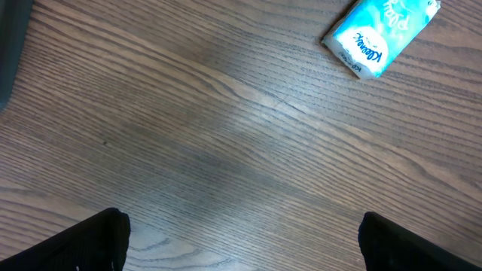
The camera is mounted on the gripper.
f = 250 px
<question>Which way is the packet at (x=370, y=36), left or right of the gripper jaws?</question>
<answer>Right</answer>
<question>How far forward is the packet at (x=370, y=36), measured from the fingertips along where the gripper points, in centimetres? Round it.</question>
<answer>Approximately 13 centimetres</answer>
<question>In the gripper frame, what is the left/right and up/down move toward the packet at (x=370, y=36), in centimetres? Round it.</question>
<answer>10 centimetres right / 6 centimetres up</answer>
